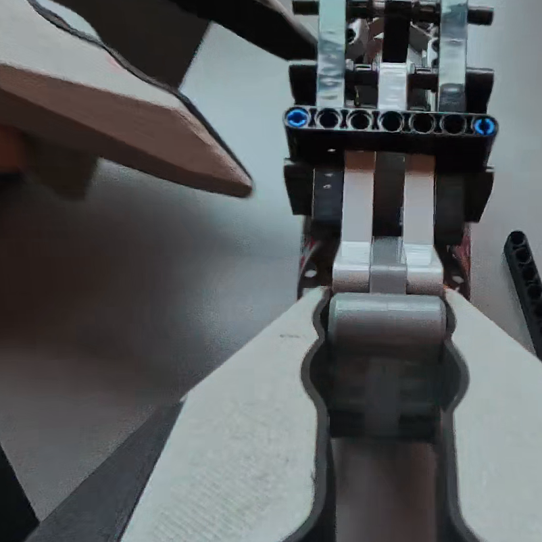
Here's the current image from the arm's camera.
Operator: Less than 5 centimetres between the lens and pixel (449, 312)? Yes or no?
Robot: No
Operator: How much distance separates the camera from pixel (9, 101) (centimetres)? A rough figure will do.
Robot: Around 14 centimetres.
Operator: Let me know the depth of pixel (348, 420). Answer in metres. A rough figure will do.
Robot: Its depth is about 0.12 metres.
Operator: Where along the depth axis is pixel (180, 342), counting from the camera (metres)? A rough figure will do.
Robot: Close to 0.21 metres.
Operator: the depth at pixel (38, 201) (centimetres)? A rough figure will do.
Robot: Somewhere near 26 centimetres.
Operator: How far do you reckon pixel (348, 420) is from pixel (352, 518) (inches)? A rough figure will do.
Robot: roughly 3 inches
